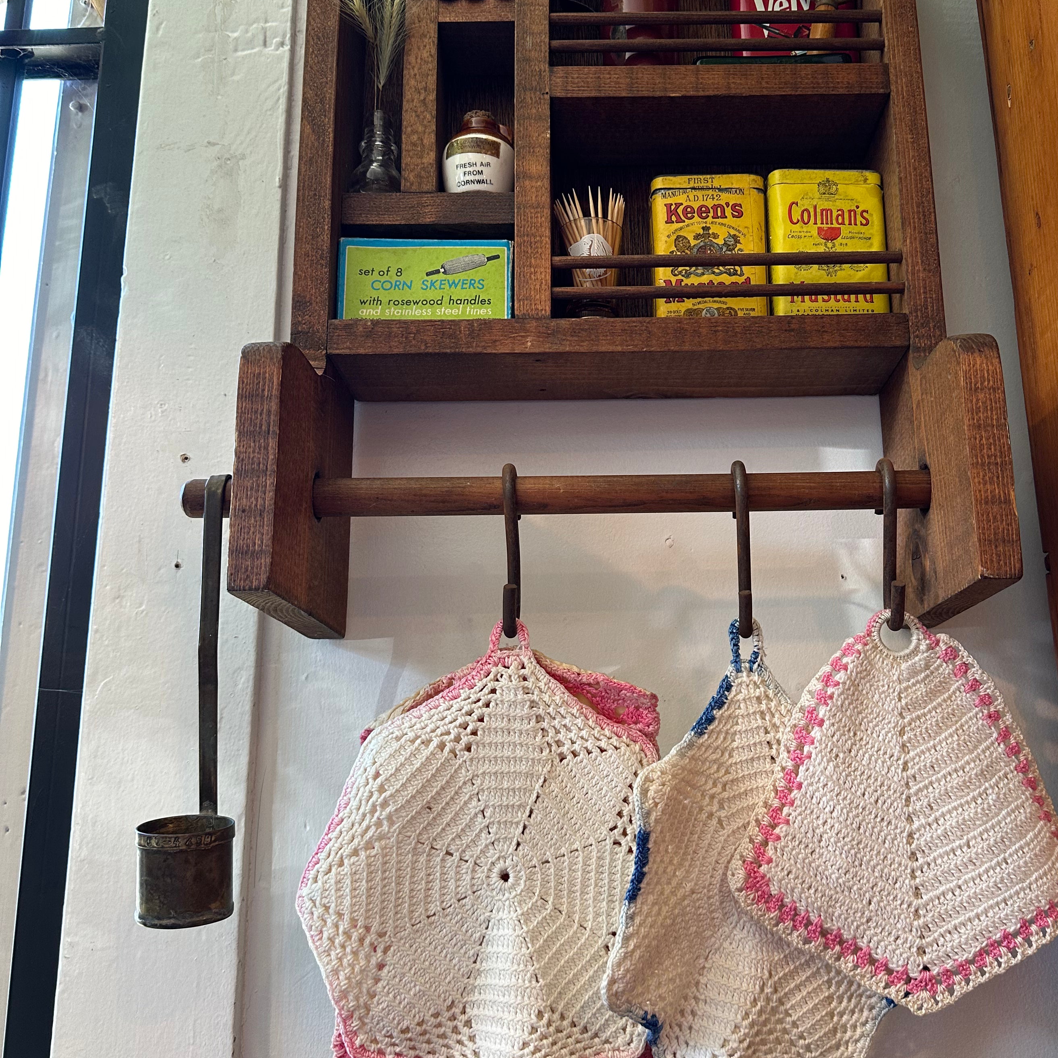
farther from camera (the yellow tin at (826, 230) vs the white crochet doily at (483, 884)) = The yellow tin
farther from camera (the brass measuring cup vs the blue and green box) = The blue and green box
the brass measuring cup_width = 4.1 centimeters
the blue and green box end-to-end length = 10.1 centimeters
distance between the blue and green box at (424, 280) and the hanging rail dowel at (592, 498) = 18.0 centimeters
distance from camera to the hanging rail dowel at (592, 498) = 74.1 centimeters
the yellow tin at (826, 230) est. width = 6.8 centimeters
